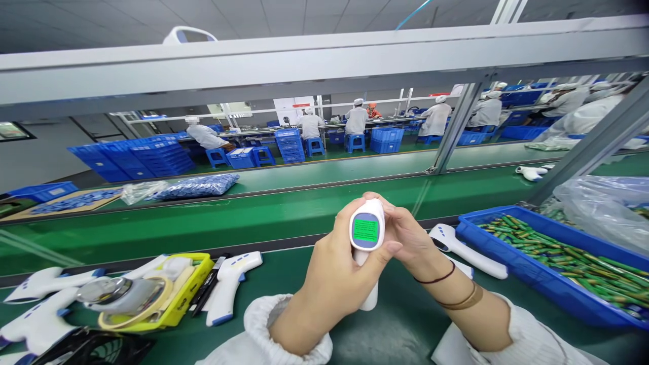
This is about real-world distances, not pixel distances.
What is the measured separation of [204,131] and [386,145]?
3.922m

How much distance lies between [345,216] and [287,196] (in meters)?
0.474

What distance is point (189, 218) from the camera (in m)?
0.561

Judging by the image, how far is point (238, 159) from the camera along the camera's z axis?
3.345 meters

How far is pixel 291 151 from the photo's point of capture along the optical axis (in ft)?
10.748

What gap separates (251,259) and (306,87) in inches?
32.23

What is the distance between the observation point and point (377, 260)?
145 millimetres

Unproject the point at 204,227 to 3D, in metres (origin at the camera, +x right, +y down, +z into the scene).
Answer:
(-0.386, 0.193, 0.534)

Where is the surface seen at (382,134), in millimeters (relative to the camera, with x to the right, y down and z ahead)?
(1385, -1443, 3384)

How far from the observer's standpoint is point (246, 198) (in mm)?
623

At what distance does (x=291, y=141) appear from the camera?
3.069m

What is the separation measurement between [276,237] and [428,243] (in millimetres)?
419

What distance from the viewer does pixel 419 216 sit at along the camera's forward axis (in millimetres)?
1001

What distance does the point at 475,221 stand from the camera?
1.356ft

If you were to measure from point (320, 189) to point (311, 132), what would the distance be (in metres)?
3.380

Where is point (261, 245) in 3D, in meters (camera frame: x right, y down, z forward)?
(-0.152, 0.217, 0.419)

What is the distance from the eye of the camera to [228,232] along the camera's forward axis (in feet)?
1.684

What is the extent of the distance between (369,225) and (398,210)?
0.060m
